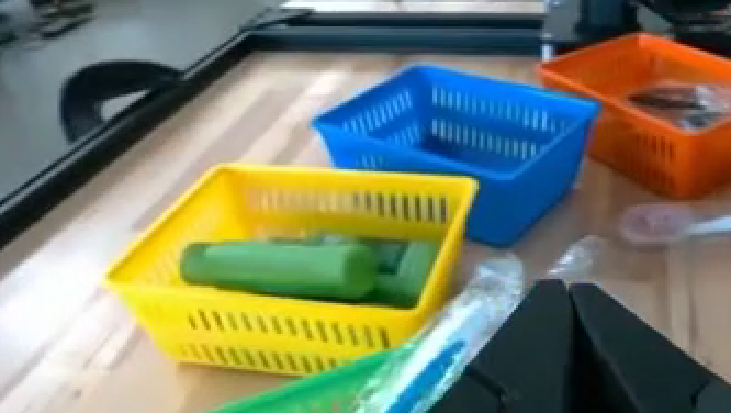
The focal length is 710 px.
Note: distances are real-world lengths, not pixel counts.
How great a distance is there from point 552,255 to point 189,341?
19.0 centimetres

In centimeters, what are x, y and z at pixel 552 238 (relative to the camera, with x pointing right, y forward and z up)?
(10.8, 40.1, -1.9)

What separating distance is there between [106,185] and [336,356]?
284 mm

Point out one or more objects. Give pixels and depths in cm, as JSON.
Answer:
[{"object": "yellow basket", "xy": [306, 266], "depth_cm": 33.4}]

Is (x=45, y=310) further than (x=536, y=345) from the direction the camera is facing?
Yes

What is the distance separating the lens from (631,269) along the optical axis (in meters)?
0.36

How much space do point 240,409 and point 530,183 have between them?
0.20 meters

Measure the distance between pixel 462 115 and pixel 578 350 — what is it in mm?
420

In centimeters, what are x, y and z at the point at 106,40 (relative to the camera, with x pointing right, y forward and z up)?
(-109.5, 333.6, 72.0)

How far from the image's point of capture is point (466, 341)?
0.23m

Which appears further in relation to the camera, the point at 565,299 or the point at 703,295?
the point at 703,295

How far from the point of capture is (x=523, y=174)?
0.37 metres

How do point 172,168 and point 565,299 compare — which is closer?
point 565,299

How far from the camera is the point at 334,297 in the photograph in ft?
1.10

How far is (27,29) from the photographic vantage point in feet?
11.70

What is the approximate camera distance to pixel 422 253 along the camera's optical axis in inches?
14.26

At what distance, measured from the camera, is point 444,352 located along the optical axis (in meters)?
0.23

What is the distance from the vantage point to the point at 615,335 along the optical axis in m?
0.08
